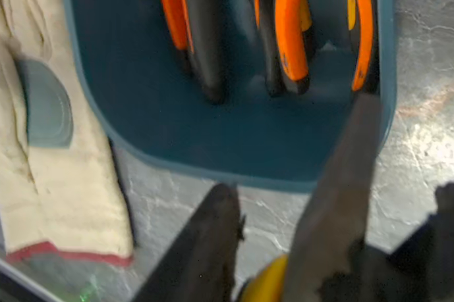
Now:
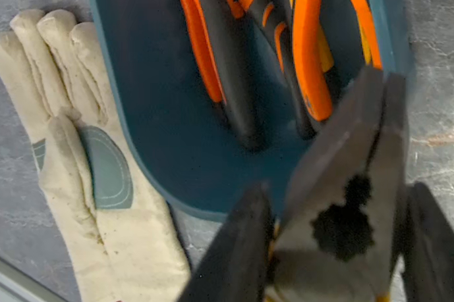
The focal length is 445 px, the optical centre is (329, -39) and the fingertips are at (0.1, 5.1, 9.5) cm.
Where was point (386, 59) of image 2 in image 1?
[381, 32]
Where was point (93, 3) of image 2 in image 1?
out of view
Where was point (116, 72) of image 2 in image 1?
[74, 3]
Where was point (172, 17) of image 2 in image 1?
out of view
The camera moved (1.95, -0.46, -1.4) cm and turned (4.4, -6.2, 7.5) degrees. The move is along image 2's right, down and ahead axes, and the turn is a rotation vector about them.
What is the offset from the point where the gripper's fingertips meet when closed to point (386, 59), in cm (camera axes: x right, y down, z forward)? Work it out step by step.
In image 1: (381, 32)
Lens distortion: small
Without the rotation = (381, 32) rotated by (-4.4, 6.2, -7.5) degrees = (443, 58)
Shift in x = 443 - 386 = 57 px
Pixels from centre = 443 - 329 = 114 px
Depth = (focal length * move right - pixels from centre * move ahead) / shift = (445 * 1.95 - 114 * (-1.4)) / 57 = (867.75 - (-159.6)) / 57 = 1027.35 / 57 = 18.0 cm
Right of the camera ≈ 2.3 cm
Down from the camera ≈ 3.7 cm
From the fingertips = (right, down, depth) - fingertips = (2.3, 3.7, 18.0) - (0.1, 5.1, 9.5) = (2.2, -1.4, 8.5) cm
Between the fingers? no
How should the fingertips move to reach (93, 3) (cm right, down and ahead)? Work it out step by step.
In image 1: out of view, so can't triangulate
Estimated depth ≈ 23.9 cm
Right of the camera ≈ -12.7 cm
Down from the camera ≈ 2.1 cm
From the fingertips = (right, down, depth) - fingertips = (-12.7, 2.1, 23.9) - (0.1, 5.1, 9.5) = (-12.8, -3.0, 14.4) cm
Between the fingers? no
